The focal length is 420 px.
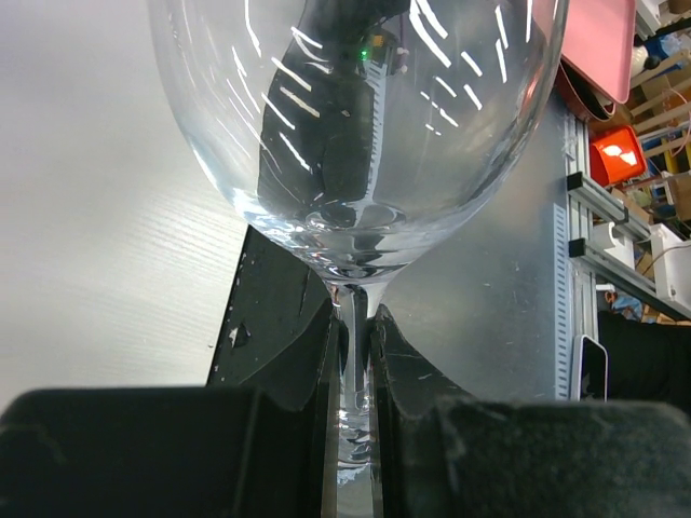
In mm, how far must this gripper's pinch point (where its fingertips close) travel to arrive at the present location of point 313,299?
235

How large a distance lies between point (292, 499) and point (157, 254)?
29.1cm

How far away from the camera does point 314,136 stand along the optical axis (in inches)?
3.26

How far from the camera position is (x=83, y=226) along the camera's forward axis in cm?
29.0

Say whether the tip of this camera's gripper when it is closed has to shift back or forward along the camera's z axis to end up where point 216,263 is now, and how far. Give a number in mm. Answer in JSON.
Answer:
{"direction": "forward", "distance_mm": 191}

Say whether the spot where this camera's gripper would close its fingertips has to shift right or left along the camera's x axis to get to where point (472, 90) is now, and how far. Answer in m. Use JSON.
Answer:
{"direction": "right", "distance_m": 0.024}

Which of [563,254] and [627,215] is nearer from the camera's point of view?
[563,254]

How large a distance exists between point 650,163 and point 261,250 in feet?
10.406

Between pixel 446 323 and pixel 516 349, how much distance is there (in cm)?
13.2

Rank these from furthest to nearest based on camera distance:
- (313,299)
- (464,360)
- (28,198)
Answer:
(464,360), (313,299), (28,198)

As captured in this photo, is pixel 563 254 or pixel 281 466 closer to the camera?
pixel 281 466

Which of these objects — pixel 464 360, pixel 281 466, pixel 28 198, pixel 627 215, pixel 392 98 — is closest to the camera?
pixel 281 466

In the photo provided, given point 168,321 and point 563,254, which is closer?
point 168,321

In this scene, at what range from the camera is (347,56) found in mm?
79

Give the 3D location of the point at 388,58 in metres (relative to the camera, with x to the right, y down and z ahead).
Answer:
(0.007, -0.038, 0.079)

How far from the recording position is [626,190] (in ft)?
8.465

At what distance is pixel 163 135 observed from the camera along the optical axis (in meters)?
0.335

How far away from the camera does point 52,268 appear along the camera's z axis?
0.275 metres

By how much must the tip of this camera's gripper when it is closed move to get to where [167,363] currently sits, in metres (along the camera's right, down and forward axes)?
(-0.134, 0.056, 0.155)

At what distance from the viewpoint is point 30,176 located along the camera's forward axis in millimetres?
278

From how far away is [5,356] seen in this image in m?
0.252

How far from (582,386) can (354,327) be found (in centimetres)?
60.9

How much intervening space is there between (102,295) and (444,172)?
0.912ft

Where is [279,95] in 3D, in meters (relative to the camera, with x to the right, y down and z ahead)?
(-0.014, -0.032, 0.082)

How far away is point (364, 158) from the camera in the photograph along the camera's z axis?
0.084 meters

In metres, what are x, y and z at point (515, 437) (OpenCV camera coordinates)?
(0.012, 0.013, 0.031)
